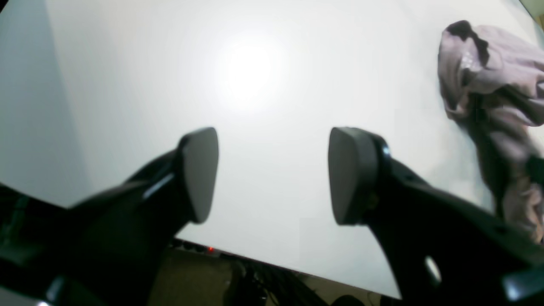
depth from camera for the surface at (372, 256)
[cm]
28.3 cm
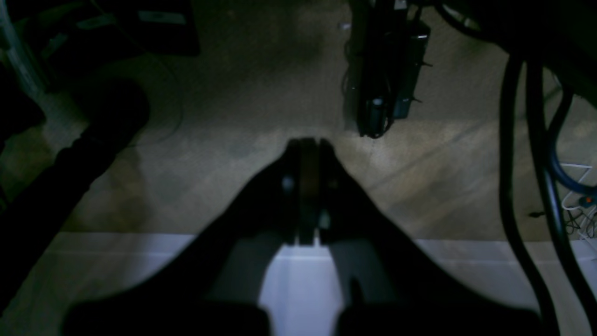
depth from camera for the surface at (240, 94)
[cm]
64.1 cm
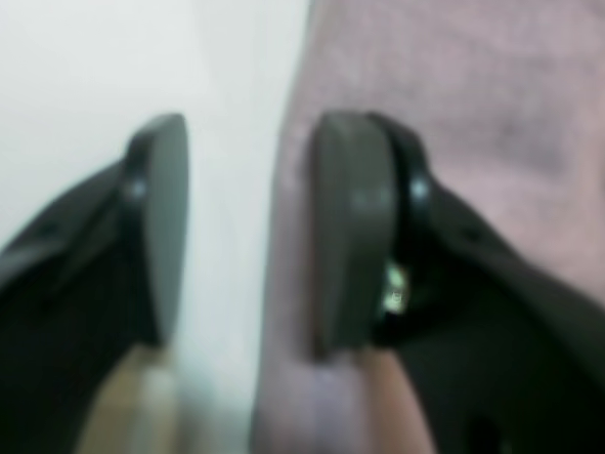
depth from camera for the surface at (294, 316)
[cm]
12.4 cm
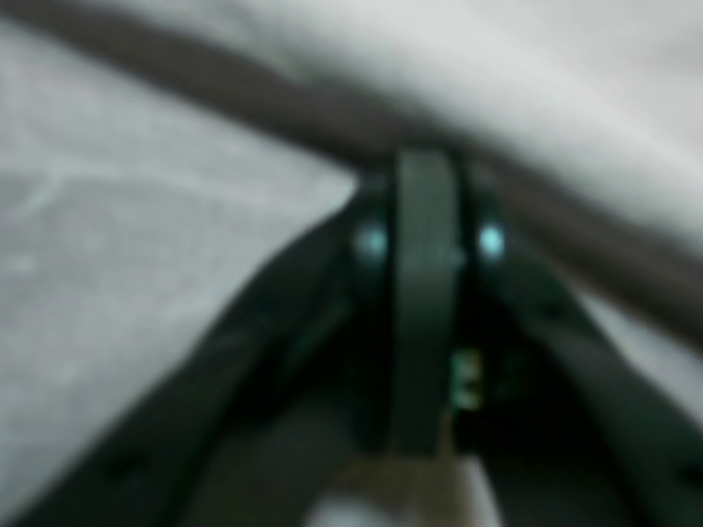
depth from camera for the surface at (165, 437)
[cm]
7.0 cm
